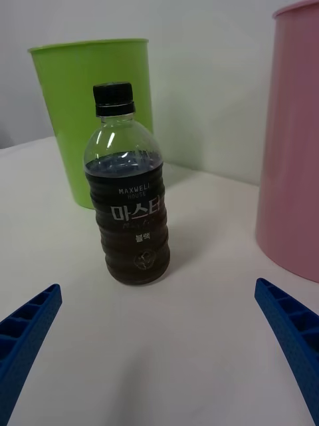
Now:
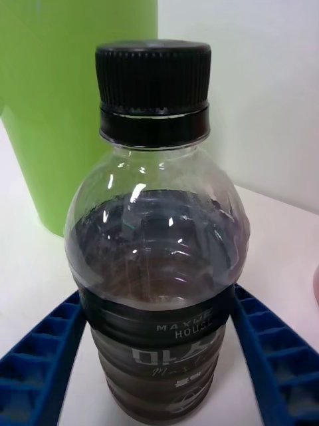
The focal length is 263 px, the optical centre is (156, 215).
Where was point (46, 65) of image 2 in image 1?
[81, 95]
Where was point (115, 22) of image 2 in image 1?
[119, 70]
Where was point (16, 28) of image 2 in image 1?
[66, 77]
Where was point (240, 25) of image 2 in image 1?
[206, 63]
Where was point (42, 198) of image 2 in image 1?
[75, 180]
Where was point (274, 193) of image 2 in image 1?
[243, 179]
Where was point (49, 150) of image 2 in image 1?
[81, 146]
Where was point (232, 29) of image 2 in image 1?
[201, 66]
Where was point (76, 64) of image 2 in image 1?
hidden
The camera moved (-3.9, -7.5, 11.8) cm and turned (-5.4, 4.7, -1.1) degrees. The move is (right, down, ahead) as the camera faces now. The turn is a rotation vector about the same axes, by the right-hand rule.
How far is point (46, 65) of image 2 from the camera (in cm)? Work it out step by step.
Match in image 1: (81, 95)
Lens distortion: small
Corrected for the turn = (81, 95) rotated by (5.4, -4.7, 1.1) degrees = (55, 58)
Shift in x = 55 - 46 = 9 px, too small to triangulate
Depth ≈ 17.7 cm
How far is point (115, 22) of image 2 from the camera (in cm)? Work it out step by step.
Match in image 1: (119, 70)
Lens distortion: small
Corrected for the turn = (119, 70) rotated by (5.4, -4.7, 1.1) degrees = (97, 32)
Shift in x = 97 - 115 = -18 px
Pixels from centre = 97 - 156 = -59 px
Depth = (focal length * move right - pixels from centre * move ahead) / shift = (263 * (-3.9) - (-59) * 11.8) / (-18) = (-1025.7 - (-696.2)) / (-18) = -329.5 / (-18) = 18.3 cm
